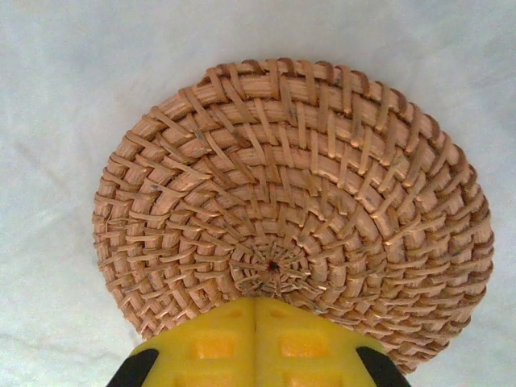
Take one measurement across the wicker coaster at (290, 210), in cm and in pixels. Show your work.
Physical size ~ 10.2 cm
Edge pixels: (100, 181), (492, 235)
Size in pixels = sqrt((492 - 100)**2 + (235 - 181)**2) = 396 px
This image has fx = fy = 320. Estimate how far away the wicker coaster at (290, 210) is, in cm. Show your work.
Distance from the camera = focal length * physical size / size in pixels = 320 * 10.2 / 396 = 8.2 cm
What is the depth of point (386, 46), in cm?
6.6
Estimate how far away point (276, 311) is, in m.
0.079
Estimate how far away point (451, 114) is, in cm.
7.0
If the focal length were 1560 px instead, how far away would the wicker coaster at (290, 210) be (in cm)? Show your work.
Distance from the camera = focal length * physical size / size in pixels = 1560 * 10.2 / 396 = 40.2 cm
